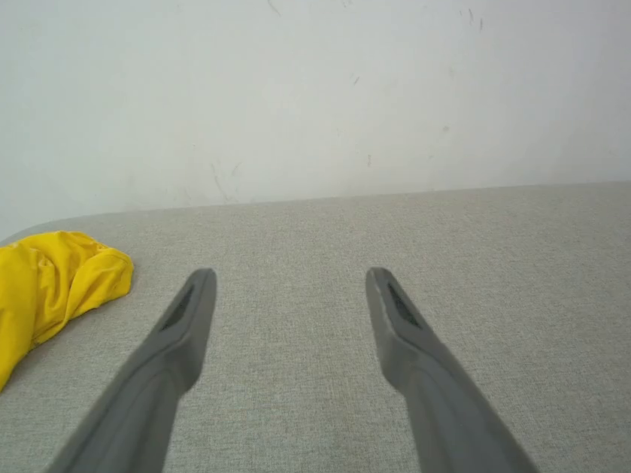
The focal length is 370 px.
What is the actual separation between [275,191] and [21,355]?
0.442m

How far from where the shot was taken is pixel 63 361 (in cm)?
27.5

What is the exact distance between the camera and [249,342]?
27.9 cm

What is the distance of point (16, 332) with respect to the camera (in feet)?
0.850

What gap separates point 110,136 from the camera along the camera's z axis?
0.565 m

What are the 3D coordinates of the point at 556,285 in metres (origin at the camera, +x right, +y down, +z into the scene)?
(0.202, 0.041, 0.316)

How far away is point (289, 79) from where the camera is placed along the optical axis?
1.775ft

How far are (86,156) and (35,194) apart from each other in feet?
0.411

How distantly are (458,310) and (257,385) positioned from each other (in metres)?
0.163

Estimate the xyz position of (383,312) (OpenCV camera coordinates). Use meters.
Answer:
(0.016, 0.018, 0.089)

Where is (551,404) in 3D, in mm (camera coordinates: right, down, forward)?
(147, 106, 235)

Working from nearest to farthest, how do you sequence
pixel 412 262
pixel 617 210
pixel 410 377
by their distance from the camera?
1. pixel 410 377
2. pixel 412 262
3. pixel 617 210

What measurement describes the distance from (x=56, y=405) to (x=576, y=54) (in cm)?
76.0

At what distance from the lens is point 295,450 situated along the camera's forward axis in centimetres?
21.7

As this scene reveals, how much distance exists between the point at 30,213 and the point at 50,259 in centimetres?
41.3

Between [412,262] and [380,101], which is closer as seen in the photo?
[412,262]

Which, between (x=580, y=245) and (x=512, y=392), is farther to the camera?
(x=580, y=245)

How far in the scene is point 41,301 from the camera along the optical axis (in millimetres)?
282

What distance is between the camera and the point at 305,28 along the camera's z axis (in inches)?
19.83

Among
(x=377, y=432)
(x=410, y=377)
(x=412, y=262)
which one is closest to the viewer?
(x=410, y=377)

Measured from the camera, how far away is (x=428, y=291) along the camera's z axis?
31.4 centimetres

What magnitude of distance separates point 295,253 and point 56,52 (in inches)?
17.98

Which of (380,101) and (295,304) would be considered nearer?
(295,304)
